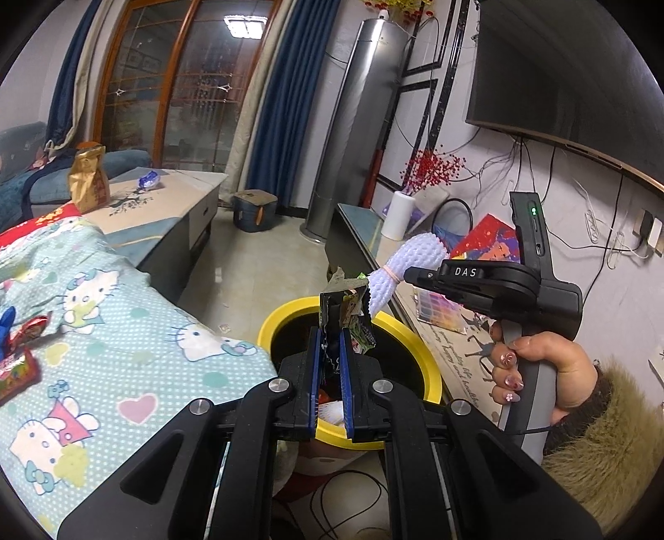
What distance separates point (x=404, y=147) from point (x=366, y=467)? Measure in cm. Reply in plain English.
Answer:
It's about 168.6cm.
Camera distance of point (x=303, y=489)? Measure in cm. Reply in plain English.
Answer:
35.9cm from the camera.
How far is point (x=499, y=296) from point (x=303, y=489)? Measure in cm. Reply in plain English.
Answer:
I get 48.1cm.
